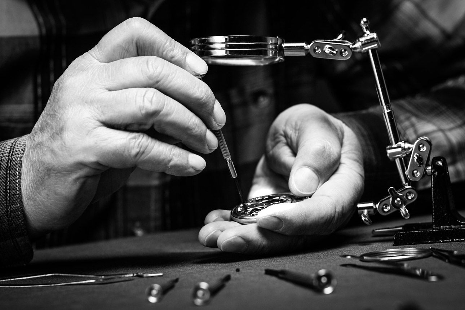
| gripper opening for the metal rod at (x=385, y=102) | 0.3 inches |
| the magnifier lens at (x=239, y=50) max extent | 2.6 inches |
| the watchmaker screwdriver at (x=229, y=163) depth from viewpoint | 21.2 inches |
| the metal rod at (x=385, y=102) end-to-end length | 4.8 inches |
